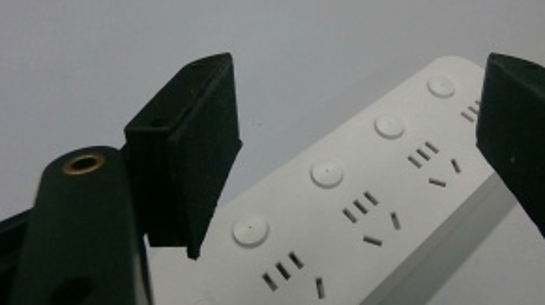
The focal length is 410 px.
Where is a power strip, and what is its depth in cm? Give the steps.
Location: (321, 236)
Edges: (295, 157), (387, 291)
Size in the image = sqrt((387 - 295)**2 + (291 - 157)**2) = 163 px
Physical size ~ 7.0 cm
Distance = focal length * physical size / size in the image = 410 * 7.0 / 163 = 17.6 cm
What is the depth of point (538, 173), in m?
0.086
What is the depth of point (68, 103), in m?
0.252
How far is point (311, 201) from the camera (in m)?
0.179
